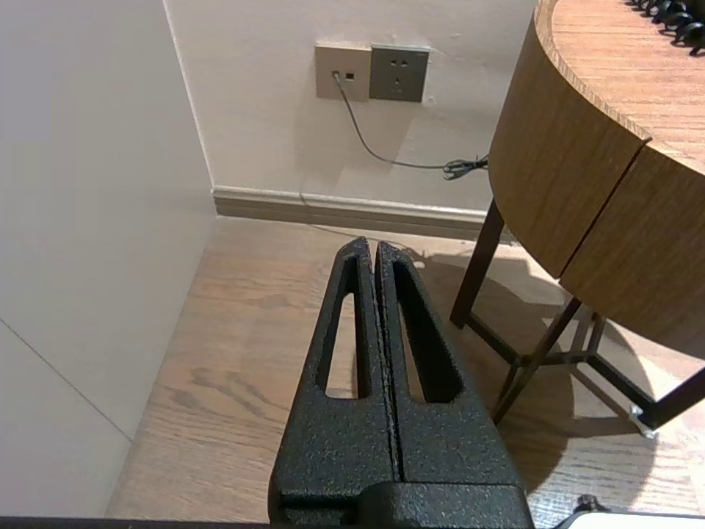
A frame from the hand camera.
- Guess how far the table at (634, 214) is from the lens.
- It's about 0.342 m away.
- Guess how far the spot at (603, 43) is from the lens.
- It's about 0.384 m away.
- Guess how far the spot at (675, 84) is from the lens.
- It's about 0.364 m away.
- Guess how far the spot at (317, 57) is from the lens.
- It's about 0.816 m away.
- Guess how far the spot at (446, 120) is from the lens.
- It's about 0.886 m away.
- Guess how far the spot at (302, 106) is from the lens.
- It's about 0.906 m away.
